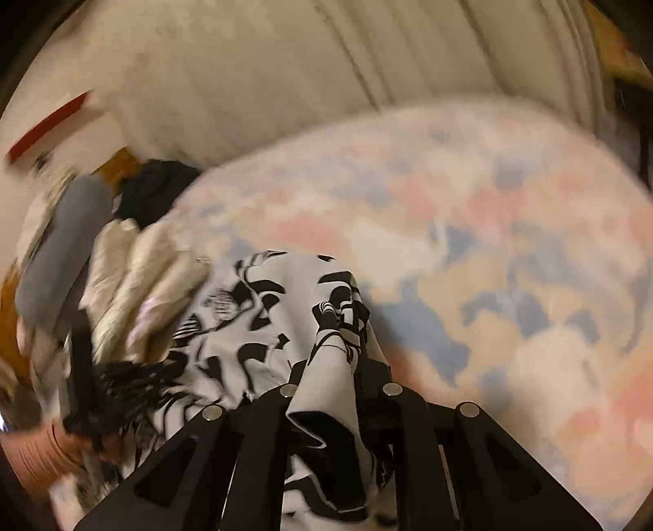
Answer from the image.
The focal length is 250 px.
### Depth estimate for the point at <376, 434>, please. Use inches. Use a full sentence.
Seen from the camera, the point at <376, 434> lies at a depth of 2.9 inches.

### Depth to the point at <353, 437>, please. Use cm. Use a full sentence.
The estimated depth of the point at <353, 437> from the camera is 7.1 centimeters.

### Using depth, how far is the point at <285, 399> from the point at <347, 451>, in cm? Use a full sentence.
The point at <347, 451> lies at a distance from the point at <285, 399> of about 2.9 centimeters.

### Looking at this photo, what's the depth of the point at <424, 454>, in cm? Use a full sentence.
The point at <424, 454> lies at roughly 5.2 centimeters from the camera.

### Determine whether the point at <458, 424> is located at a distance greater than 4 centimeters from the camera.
Yes

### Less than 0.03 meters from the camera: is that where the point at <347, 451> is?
No

